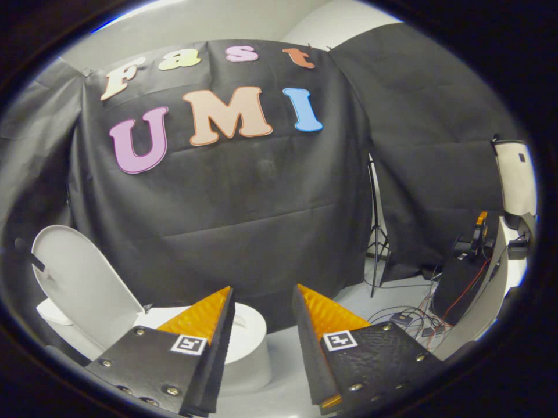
Between the light stand at (376, 230) and the surface at (291, 151), the greater distance from the camera belongs to the light stand at (376, 230).
The camera sees the surface at (112, 220) at a depth of 24.6 in.
The surface at (321, 186) lies at roughly 34.3 in from the camera.
A straight line from the surface at (303, 175) to the surface at (321, 186) would be 4.0 in long.
Relative to the surface at (208, 159), the surface at (386, 287) is further back by 9.1 in.
